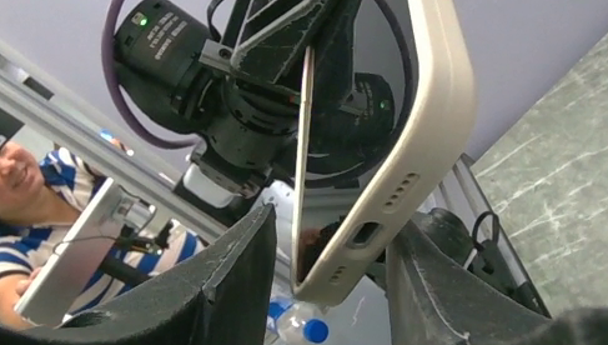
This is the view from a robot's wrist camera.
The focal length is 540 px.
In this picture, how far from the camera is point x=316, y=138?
16.0 cm
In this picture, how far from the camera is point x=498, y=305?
8.0 cm
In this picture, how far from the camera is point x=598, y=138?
54.1 cm
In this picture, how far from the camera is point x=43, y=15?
73.3 cm
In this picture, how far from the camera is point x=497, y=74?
69.6 cm
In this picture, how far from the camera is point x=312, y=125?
17.0 cm
